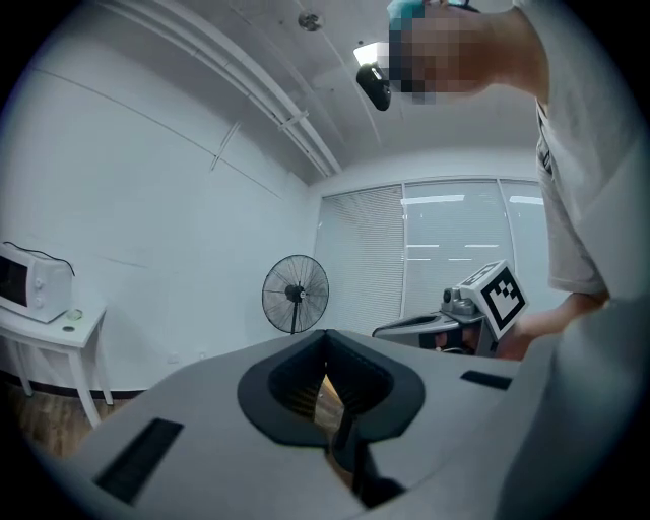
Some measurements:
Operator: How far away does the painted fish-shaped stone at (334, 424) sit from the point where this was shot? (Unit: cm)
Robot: no painted fish-shaped stone in view
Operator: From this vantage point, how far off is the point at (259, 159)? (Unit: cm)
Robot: approx. 155 cm
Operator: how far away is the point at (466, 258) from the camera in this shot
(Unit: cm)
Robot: approx. 118 cm
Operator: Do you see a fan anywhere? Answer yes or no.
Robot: yes
